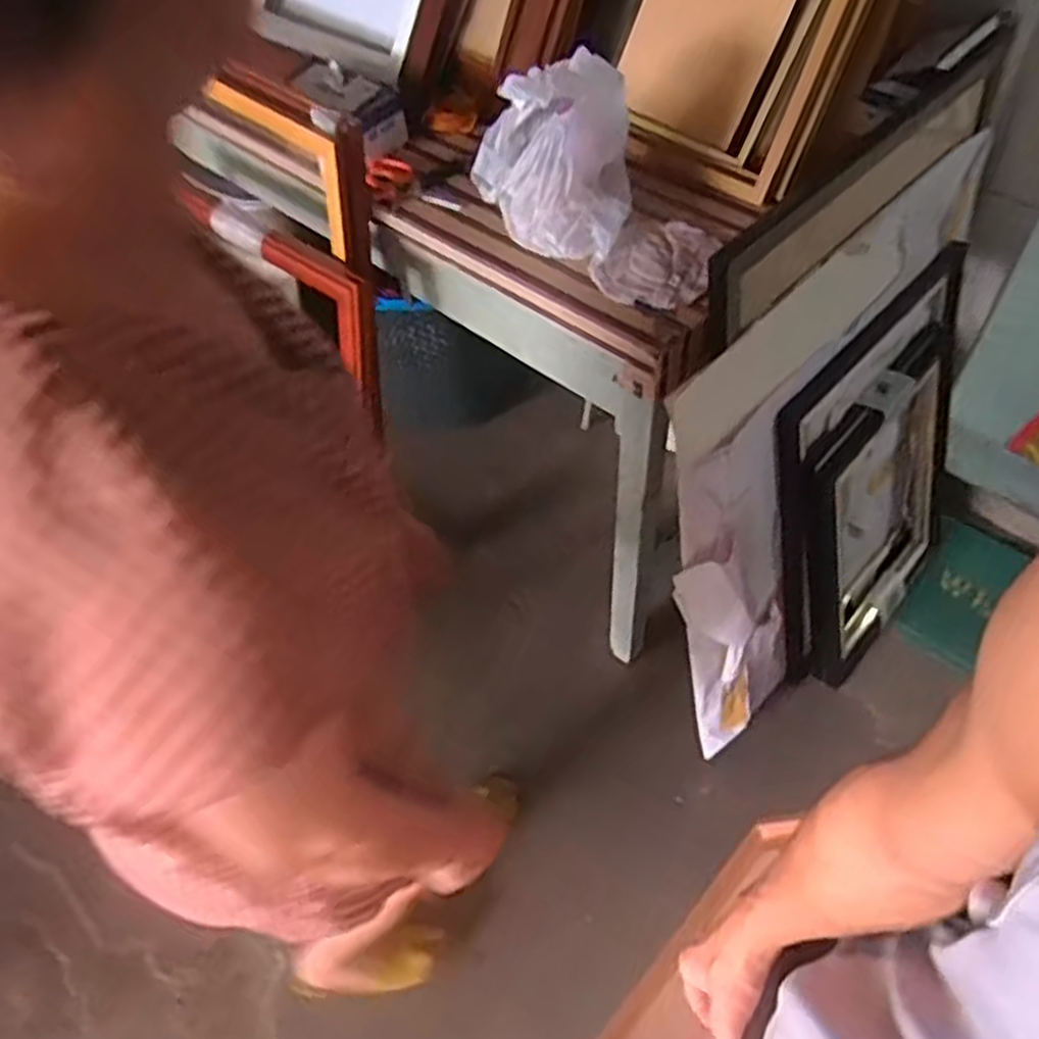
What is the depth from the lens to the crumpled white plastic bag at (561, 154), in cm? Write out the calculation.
Opposite edges: (578, 47), (578, 261)
Actual size parallel to the image plane ≈ 26.4 cm
Apparent size = 261 - 47 = 214 px
Focal length ≈ 810 px
Distance = focal length × actual size / apparent size = 810 × 26.4 / 214 = 99.9 cm
